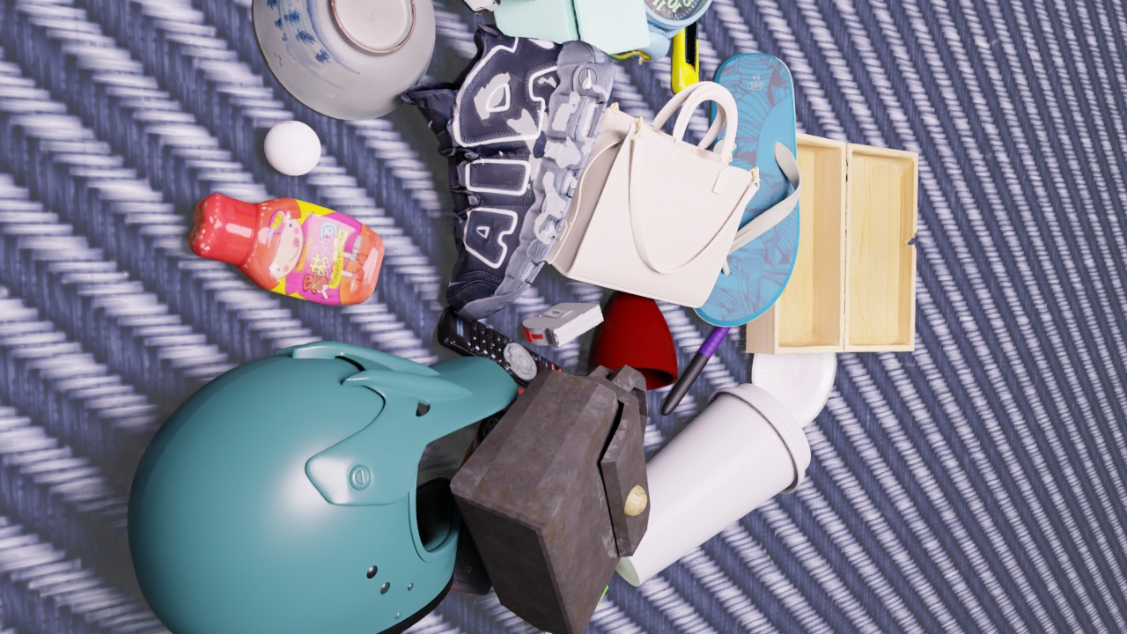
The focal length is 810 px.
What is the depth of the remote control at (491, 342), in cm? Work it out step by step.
Edges: (443, 311), (561, 371)
Real size across the line of sight ≈ 12.0 cm
Apparent size = √((561 − 443)² + (371 − 311)²) = 132 px
Distance from the camera = focal length × real size / apparent size = 810 × 12.0 / 132 = 73.6 cm
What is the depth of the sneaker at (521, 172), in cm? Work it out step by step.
Edges: (566, 41), (471, 320)
Real size across the line of sight ≈ 24.0 cm
Apparent size = √((566 − 471)² + (320 − 41)²) = 295 px
Distance from the camera = focal length × real size / apparent size = 810 × 24.0 / 295 = 65.9 cm
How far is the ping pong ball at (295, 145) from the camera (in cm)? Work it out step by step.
Edges: (263, 148), (321, 148)
Real size across the line of sight ≈ 4.3 cm
Apparent size = 321 − 263 = 58 px
Distance from the camera = focal length × real size / apparent size = 810 × 4.3 / 58 = 60.1 cm
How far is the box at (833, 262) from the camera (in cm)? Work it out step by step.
Edges: (827, 138), (827, 352)
Real size across the line of sight ≈ 25.2 cm
Apparent size = 352 − 138 = 214 px
Distance from the camera = focal length × real size / apparent size = 810 × 25.2 / 214 = 95.4 cm
